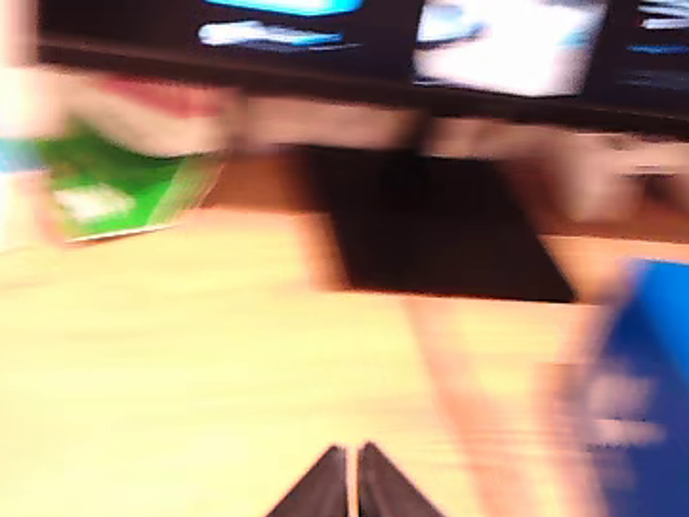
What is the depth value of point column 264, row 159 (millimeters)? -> 641 millimeters
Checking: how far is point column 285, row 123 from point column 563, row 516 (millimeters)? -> 372 millimeters
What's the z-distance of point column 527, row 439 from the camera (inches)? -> 17.9 inches
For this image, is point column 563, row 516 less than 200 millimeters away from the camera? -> no
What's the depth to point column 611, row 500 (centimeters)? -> 40.7 centimeters
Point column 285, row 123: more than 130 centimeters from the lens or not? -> no
